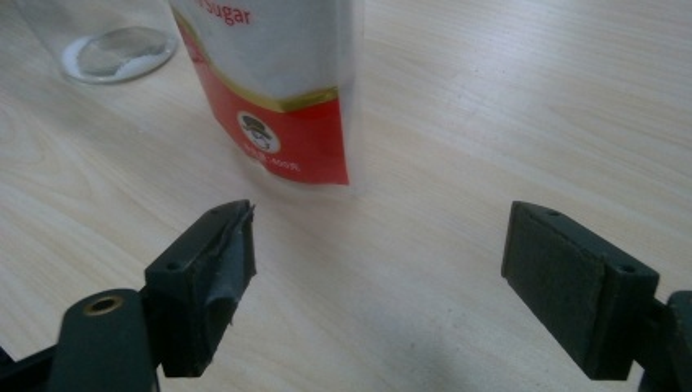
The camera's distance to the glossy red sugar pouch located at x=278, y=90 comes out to 122 mm.
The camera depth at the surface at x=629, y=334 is 66 mm.
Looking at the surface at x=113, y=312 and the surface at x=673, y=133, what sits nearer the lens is the surface at x=113, y=312.
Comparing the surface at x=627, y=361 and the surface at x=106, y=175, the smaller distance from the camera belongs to the surface at x=627, y=361.
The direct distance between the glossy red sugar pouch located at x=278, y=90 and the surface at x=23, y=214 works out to 168 mm.
